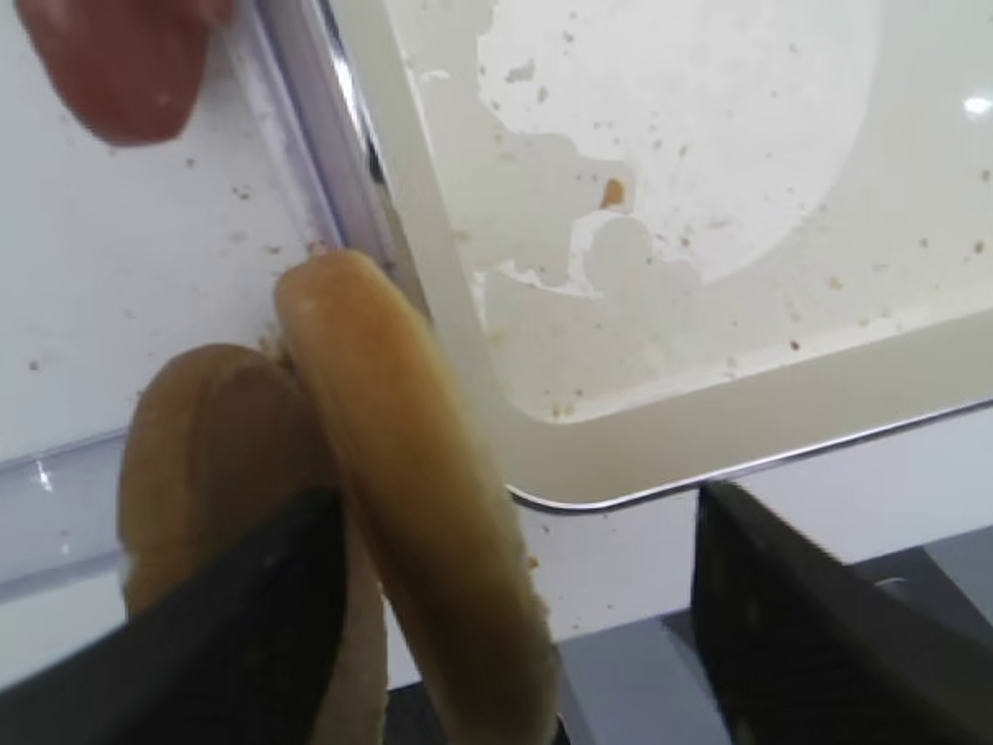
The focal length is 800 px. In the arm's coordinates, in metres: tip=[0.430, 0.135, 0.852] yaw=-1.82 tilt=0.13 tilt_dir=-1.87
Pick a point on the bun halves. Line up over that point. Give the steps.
Bun halves: at (400, 495)
Spot straight below the gripper: (521, 542)
Error right in the picture ≈ -0.017 m
Error up in the picture ≈ 0.017 m
Picture right, in the arm's axes = (cos(yaw), sin(yaw)) = (cos(-1.82), sin(-1.82)) = (-0.247, -0.969)
Picture up, in the arm's axes = (-sin(yaw), cos(yaw)) = (0.969, -0.247)
Move = error right × picture right + error up × picture up = -0.017 × (-0.247, -0.969) + 0.017 × (0.969, -0.247) = (0.021, 0.012) m
New position = tip + move = (0.430, 0.135) + (0.021, 0.012) = (0.451, 0.147) m
Distance to move = √(0.021² + 0.012²) = 0.024 m
Lined up to begin with (within 0.02 m)? 0.024 ≥ 0.02, so no
